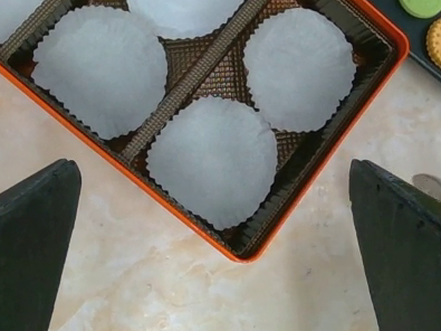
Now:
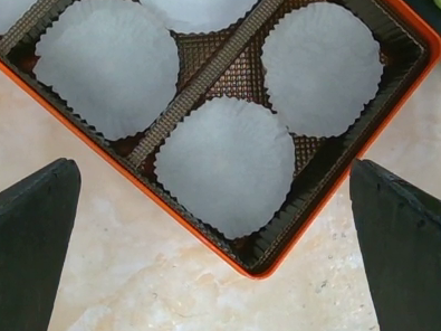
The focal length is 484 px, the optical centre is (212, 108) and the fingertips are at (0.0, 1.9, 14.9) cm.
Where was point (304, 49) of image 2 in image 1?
[282, 52]
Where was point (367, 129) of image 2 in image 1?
[343, 122]
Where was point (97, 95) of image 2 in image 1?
[91, 97]
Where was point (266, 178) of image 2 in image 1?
[251, 171]
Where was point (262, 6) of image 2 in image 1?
[243, 12]
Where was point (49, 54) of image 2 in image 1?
[46, 60]
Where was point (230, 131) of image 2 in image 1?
[216, 129]
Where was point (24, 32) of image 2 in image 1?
[23, 40]
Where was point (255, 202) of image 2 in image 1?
[242, 194]
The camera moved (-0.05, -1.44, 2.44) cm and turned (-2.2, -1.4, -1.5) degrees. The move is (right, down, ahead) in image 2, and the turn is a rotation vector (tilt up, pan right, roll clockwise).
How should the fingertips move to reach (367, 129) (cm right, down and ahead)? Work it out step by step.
Same point in image 1: (343, 122)
Lens distortion: small
With the camera's turn undone = (343, 122) rotated by (2.2, 1.4, 1.5) degrees = (356, 107)
Parallax in y = 107 - 129 = -22 px
Pixels from centre = 107 - 108 = -1 px
Depth = (focal length * move down - pixels from centre * move ahead) / parallax = (484 * (-1.44) - (-1) * 2.44) / (-22) = (-696.96 - (-2.44)) / (-22) = -694.52 / (-22) = 31.6 cm
Right of the camera = (x - centre x) * depth / focal length = (367 - 212) * 31.6 / 484 = 10.1 cm
Down from the camera = (y - centre y) * depth / focal length = (129 - 108) * 31.6 / 484 = 1.4 cm
Offset = (right, down, depth) - fingertips = (10.1, 1.4, 31.6) - (0.0, 1.9, 14.9) = (10.1, -0.5, 16.7) cm
Between the fingers? no
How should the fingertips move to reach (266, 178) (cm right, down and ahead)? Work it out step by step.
Same point in image 1: (251, 171)
Lens distortion: small
With the camera's turn undone = (251, 171) rotated by (2.2, 1.4, 1.5) degrees = (261, 153)
Parallax in y = 153 - 178 = -25 px
Pixels from centre = 153 - 108 = 45 px
Depth = (focal length * move down - pixels from centre * move ahead) / parallax = (484 * (-1.44) - 45 * 2.44) / (-25) = (-696.96 - 109.8) / (-25) = -806.76 / (-25) = 32.3 cm
Right of the camera = (x - centre x) * depth / focal length = (266 - 212) * 32.3 / 484 = 3.6 cm
Down from the camera = (y - centre y) * depth / focal length = (178 - 108) * 32.3 / 484 = 4.7 cm
Offset = (right, down, depth) - fingertips = (3.6, 4.7, 32.3) - (0.0, 1.9, 14.9) = (3.6, 2.8, 17.4) cm
Between the fingers? no
